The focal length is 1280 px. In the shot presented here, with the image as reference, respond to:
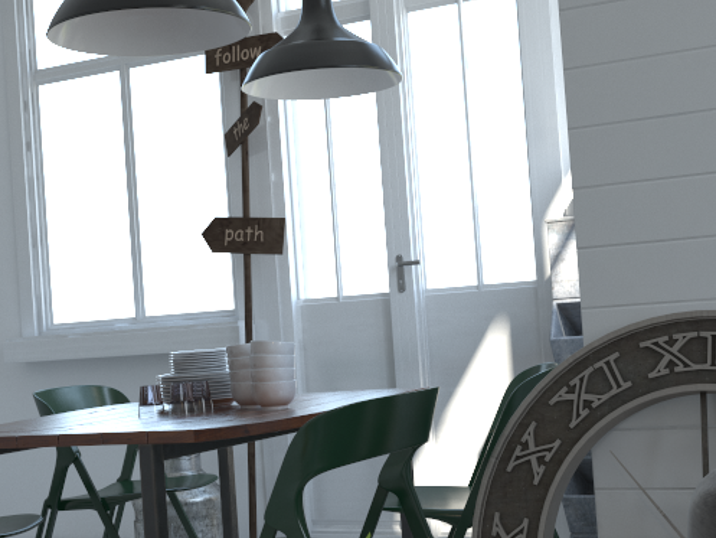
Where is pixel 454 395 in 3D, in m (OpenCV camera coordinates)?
(0.44, 0.58, 5.88)

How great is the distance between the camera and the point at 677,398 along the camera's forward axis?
3.05 metres

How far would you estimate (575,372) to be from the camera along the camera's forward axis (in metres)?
3.10

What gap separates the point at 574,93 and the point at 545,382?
2.36 ft

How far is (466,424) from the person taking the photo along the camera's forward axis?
19.2ft

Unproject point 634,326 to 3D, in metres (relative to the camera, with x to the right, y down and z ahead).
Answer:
(0.65, 0.14, 3.03)

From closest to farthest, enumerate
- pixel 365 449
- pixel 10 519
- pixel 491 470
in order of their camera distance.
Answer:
1. pixel 365 449
2. pixel 491 470
3. pixel 10 519

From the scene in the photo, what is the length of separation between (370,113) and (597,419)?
3.28 m

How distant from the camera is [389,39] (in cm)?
597

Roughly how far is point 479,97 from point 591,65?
2.72 m

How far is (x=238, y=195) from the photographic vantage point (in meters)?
6.34

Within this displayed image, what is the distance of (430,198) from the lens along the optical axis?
596cm

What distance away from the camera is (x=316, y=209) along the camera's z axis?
20.4 ft

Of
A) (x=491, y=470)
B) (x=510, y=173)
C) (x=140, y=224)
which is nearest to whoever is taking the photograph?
(x=491, y=470)

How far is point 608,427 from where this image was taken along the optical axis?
3060mm

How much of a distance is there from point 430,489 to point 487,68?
224cm

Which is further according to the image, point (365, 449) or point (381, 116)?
point (381, 116)

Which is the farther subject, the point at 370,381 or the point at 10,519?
the point at 370,381

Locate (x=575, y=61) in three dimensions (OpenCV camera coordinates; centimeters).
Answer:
(54, -51, 317)

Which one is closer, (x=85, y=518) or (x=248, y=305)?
(x=248, y=305)

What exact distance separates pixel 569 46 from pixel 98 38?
1809 mm

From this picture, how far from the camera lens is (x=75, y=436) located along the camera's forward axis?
3.30m

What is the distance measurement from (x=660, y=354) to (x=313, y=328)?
3.33 meters
